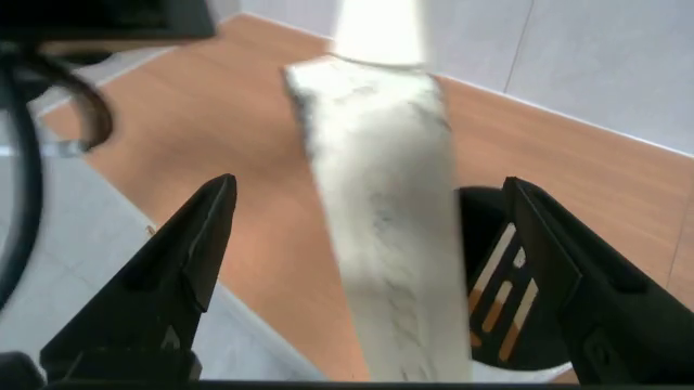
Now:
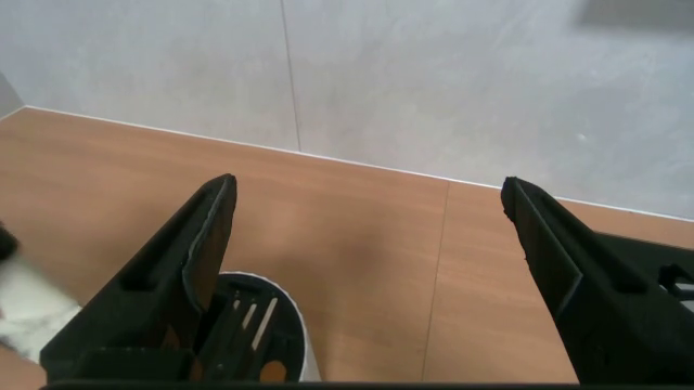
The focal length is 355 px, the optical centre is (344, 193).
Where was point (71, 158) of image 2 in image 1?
[275, 63]
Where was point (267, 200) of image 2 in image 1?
[463, 137]
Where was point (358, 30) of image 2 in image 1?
out of view
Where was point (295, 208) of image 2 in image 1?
[494, 151]
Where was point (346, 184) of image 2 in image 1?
[556, 138]
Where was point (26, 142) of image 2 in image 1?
[241, 44]
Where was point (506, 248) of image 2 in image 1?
out of view
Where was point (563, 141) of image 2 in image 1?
out of view
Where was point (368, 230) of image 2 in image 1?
[581, 192]
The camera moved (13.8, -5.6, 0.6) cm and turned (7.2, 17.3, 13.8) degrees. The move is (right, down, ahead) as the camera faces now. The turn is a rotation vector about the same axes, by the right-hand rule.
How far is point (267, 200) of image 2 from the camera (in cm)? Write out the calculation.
Match in image 1: (463, 137)
Lens distortion: small
Corrected for the turn = (463, 137) rotated by (-7.2, -17.3, -13.8) degrees = (341, 171)
Shift in x = 341 - 267 = 74 px
Pixels from centre = 341 - 344 = -3 px
Depth = (focal length * move right - pixels from centre * move ahead) / shift = (355 * 13.8 - (-3) * 0.6) / 74 = (4899 - (-1.8)) / 74 = 4900.8 / 74 = 66.2 cm
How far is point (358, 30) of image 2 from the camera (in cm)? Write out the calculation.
Match in image 1: out of view, so can't triangulate
Depth by eye ~ 53.3 cm
